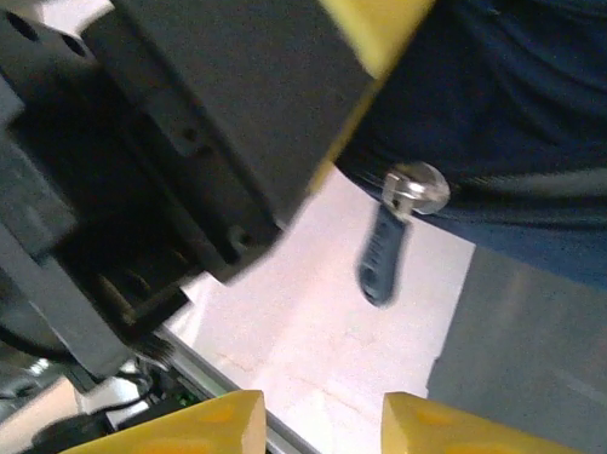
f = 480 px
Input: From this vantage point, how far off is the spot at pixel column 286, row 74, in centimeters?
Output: 9.9 centimeters
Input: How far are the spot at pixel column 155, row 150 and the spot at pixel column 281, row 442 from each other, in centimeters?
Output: 30.1 centimeters
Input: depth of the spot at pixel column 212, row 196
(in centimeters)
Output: 11.1 centimeters
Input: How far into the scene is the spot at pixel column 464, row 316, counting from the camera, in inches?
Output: 7.8 inches
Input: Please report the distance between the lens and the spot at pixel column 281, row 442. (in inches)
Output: 13.8 inches
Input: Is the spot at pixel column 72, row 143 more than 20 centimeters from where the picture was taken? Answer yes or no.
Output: no
